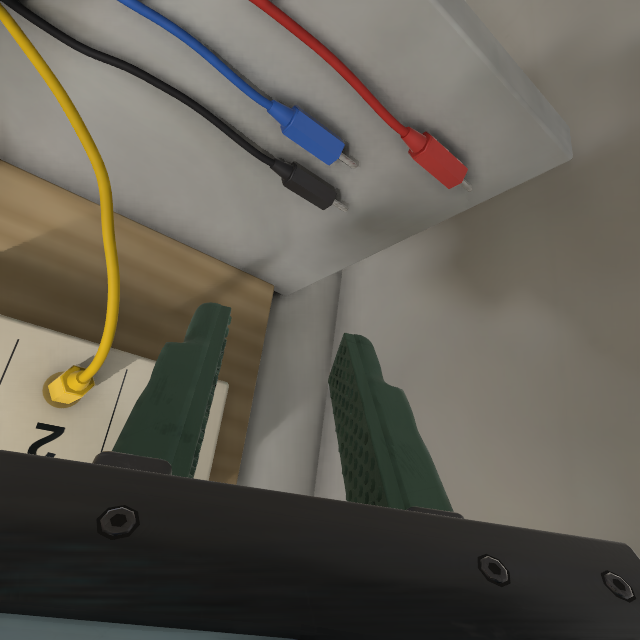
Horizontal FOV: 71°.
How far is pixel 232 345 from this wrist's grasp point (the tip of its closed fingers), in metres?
0.20

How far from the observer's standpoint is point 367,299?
0.41 meters

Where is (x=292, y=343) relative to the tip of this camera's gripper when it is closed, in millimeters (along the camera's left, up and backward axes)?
(12, -13, -249)

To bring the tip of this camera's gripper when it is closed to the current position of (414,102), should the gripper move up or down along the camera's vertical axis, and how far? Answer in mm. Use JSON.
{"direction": "up", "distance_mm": 106}

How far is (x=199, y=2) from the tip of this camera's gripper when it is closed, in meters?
0.14

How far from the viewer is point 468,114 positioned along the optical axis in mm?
203

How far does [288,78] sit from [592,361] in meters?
0.21

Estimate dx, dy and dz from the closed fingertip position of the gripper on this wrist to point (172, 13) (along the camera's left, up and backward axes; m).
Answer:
(0.046, 0.131, -0.026)

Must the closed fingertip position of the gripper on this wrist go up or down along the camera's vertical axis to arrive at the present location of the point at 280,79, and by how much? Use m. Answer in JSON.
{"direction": "up", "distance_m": 0.116}

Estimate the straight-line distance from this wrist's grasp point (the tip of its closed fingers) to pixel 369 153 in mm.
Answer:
131

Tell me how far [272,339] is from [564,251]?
0.756 ft

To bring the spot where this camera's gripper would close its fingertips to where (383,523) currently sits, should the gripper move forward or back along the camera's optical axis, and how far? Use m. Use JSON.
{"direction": "back", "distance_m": 0.088}

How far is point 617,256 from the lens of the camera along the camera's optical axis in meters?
0.25

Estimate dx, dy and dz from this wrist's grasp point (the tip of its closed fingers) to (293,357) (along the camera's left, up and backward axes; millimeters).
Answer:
(11, -25, -246)

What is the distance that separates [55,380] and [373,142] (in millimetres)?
190

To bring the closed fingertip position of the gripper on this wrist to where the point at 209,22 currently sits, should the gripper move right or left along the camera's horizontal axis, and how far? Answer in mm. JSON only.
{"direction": "left", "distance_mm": 32}

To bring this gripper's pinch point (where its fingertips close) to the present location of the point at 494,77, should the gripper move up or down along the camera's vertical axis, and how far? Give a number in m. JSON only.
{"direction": "up", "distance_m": 0.109}

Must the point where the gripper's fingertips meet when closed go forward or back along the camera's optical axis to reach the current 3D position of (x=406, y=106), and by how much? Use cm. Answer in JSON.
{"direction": "forward", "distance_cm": 5.2}

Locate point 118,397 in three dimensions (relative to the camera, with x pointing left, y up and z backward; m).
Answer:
(0.107, -0.041, -0.237)

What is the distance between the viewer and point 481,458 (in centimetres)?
26.9
